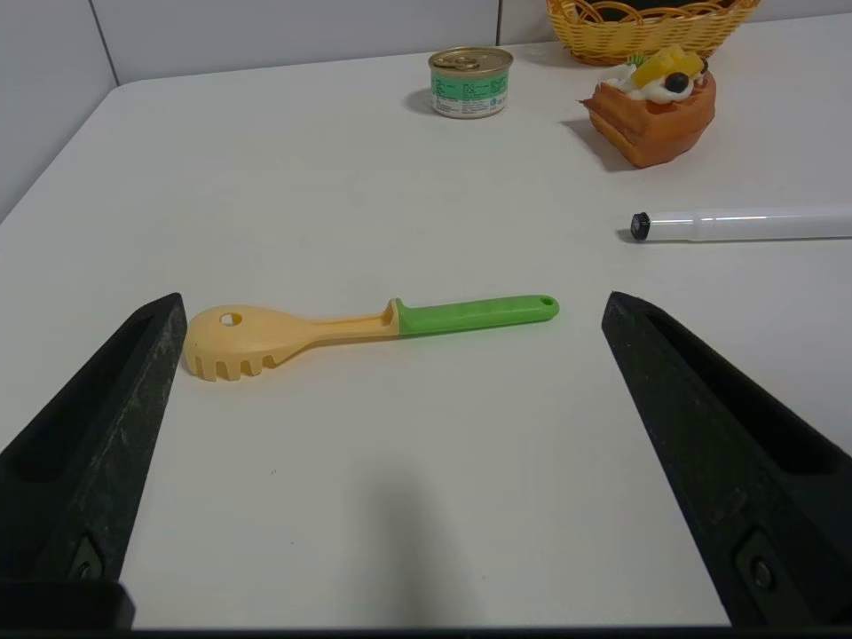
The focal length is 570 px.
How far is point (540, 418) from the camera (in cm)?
23.6
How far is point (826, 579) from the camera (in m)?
0.07
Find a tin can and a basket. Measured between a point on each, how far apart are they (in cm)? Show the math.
Tin can: pixel (467, 67), depth ≈ 45.2 cm
Basket: pixel (605, 36), depth ≈ 49.7 cm
Offset across the image ≈ 14.0 cm
Depth offset = 49.7 - 45.2 = 4.5 cm
Total distance = √(offset across the image² + depth offset²) = √(14.0² + 4.5²) = 14.7 cm
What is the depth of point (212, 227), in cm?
37.2
